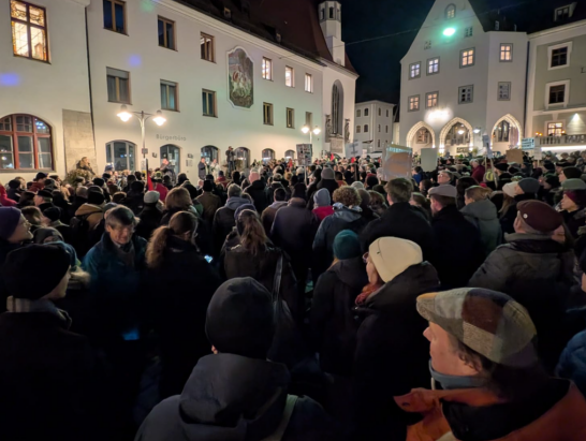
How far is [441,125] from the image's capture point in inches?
1267

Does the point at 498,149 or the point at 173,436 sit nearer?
the point at 173,436

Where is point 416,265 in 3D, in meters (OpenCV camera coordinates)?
(0.76, 0.27, 2.28)

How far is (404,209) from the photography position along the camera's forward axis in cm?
367

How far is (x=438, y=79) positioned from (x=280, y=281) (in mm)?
34532

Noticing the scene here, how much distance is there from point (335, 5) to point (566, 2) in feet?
61.1

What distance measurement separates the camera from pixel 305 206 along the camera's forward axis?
15.6 ft

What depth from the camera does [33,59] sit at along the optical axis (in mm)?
12067

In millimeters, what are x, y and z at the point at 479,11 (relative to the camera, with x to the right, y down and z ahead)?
(15979, -18179, 30564)

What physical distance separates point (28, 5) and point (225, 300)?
16312 millimetres

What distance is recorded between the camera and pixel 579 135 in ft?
82.4

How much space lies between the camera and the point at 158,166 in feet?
58.5

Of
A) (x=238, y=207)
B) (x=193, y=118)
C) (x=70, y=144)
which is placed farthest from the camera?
(x=193, y=118)

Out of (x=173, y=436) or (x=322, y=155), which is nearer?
(x=173, y=436)

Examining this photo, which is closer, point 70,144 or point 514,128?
point 70,144

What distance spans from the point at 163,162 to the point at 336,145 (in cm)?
1964

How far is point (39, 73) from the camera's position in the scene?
484 inches

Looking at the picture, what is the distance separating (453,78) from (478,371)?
3546 centimetres

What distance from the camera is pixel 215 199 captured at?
19.6 feet

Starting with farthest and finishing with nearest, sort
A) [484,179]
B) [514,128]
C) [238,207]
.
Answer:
1. [514,128]
2. [484,179]
3. [238,207]

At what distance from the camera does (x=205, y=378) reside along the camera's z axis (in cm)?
116

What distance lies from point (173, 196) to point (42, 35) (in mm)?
13316

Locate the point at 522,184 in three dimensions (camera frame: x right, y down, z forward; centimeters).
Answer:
(315, -53, 512)
